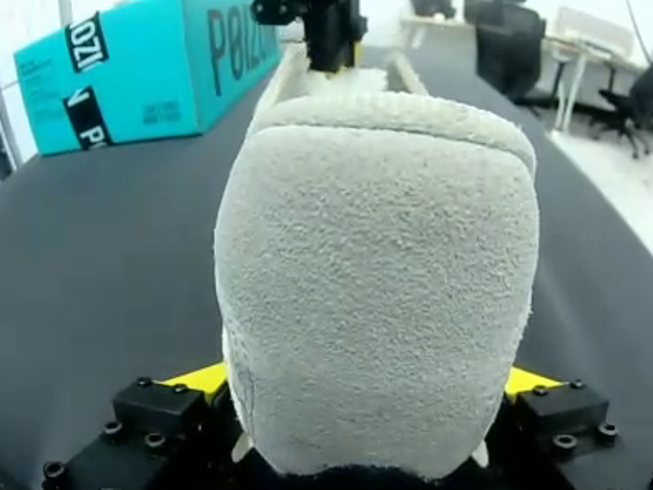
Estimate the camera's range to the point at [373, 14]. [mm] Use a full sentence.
In this image, the depth of the point at [373, 14] is roughly 2505 millimeters.

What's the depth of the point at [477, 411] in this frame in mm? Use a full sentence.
From where the picture was taken, the point at [477, 411] is about 63 millimeters away.

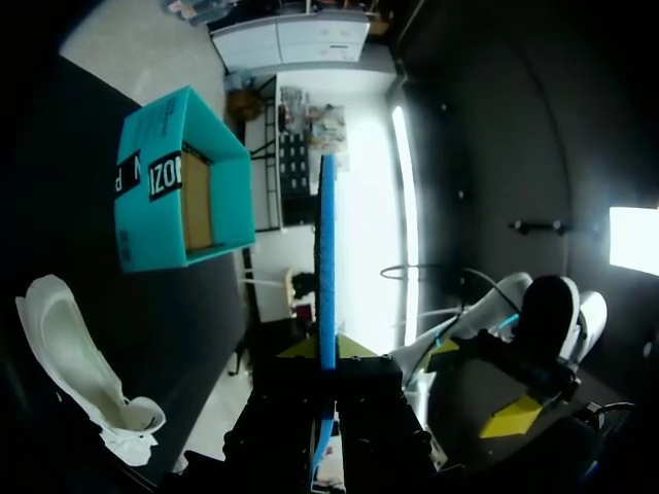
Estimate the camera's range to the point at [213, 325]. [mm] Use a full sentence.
In this image, the depth of the point at [213, 325] is roughly 570 millimeters.

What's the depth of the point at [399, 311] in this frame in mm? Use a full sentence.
From where the picture was taken, the point at [399, 311] is about 3398 millimeters away.

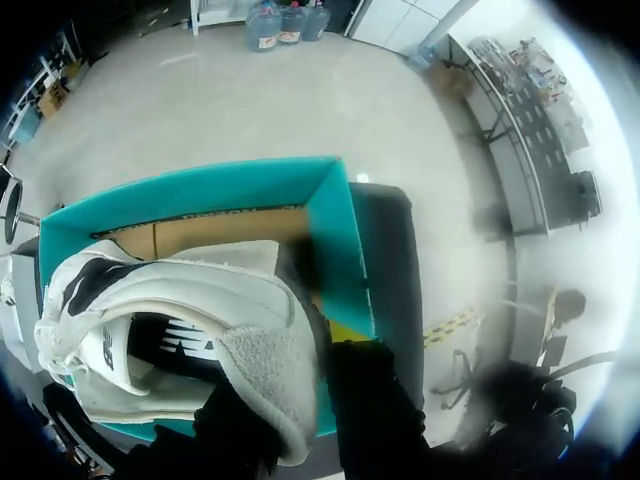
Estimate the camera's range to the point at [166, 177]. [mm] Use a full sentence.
In this image, the depth of the point at [166, 177] is roughly 151 millimeters.

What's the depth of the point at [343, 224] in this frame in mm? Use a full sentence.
From where the picture was taken, the point at [343, 224] is about 204 millimeters away.

